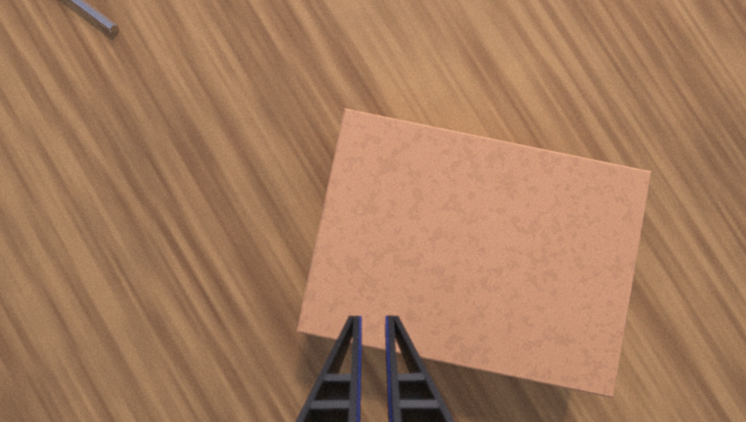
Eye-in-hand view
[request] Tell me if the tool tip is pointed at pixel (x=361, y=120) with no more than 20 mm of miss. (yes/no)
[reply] No
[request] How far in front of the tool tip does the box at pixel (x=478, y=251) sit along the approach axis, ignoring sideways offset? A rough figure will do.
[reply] Approximately 34 mm
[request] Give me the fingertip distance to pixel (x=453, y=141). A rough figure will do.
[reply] Approximately 75 mm
